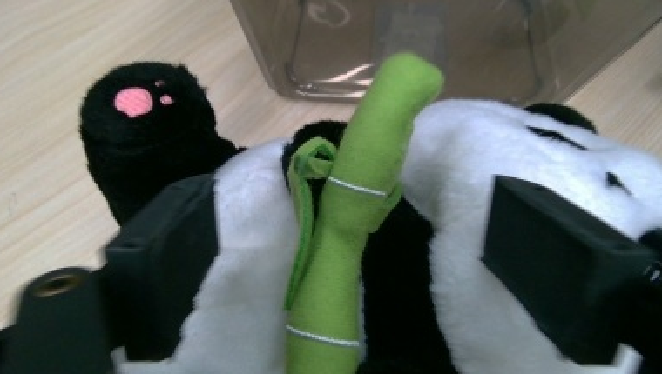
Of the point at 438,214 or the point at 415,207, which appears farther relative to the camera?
the point at 415,207

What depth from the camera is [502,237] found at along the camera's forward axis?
0.088m

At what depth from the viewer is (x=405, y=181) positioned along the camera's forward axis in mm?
134

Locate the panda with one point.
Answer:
[499,160]

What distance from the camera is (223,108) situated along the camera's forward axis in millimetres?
257

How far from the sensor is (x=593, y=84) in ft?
0.834

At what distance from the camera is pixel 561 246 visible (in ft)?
0.234

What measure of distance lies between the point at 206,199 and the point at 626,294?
0.265 ft

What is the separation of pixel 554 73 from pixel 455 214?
0.702ft

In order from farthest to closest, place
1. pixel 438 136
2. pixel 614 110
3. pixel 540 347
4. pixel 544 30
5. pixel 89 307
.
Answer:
pixel 544 30
pixel 614 110
pixel 438 136
pixel 540 347
pixel 89 307

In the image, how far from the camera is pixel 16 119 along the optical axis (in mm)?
261

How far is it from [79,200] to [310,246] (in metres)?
0.201

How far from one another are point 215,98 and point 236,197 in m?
0.172

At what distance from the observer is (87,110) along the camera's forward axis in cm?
12.5

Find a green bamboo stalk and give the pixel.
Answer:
(359, 197)

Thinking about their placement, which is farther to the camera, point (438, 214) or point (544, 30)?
point (544, 30)

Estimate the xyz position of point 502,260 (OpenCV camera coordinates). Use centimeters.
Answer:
(3.9, 1.7, 8.8)

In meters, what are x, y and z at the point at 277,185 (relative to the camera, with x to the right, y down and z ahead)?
(-0.017, -0.001, 0.122)

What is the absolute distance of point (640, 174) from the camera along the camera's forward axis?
112 millimetres
